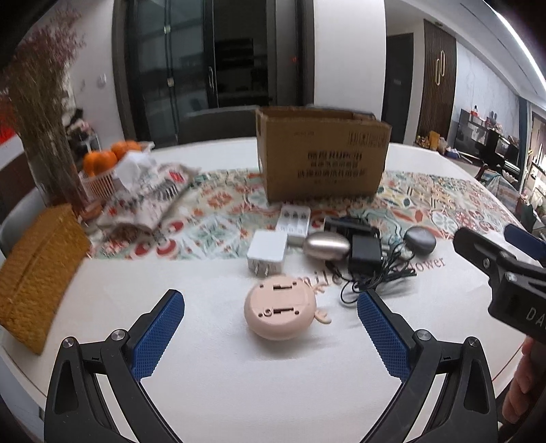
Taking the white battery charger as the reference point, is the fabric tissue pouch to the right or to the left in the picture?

left

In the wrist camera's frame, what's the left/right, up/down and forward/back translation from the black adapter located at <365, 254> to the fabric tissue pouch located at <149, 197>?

left: 12.7 inches; up: 3.4 inches; forward: 2.9 inches

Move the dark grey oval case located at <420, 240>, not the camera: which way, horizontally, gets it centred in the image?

left

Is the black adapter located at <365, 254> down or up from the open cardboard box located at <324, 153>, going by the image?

down

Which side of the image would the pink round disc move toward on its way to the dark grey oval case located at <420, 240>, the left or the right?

right

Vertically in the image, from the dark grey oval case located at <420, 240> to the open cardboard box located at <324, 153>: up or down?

up

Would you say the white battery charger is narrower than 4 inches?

yes

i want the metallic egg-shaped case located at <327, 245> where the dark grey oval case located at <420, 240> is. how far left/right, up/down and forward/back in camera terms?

right: 6.1 inches; up: 0.2 inches; forward: 0.2 inches

